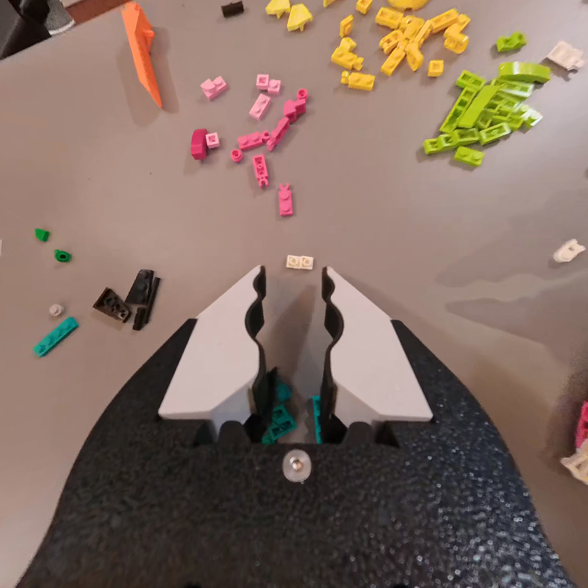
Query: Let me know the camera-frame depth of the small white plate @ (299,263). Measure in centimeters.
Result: 16.0 cm
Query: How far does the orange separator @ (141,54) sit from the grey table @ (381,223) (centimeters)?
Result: 20.0 cm
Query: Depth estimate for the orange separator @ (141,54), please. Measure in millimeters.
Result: 169 mm
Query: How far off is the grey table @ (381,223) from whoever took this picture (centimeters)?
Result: 16.1 cm
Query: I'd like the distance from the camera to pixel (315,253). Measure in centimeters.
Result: 16.2 cm
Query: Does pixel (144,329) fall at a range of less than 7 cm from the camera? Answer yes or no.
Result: no
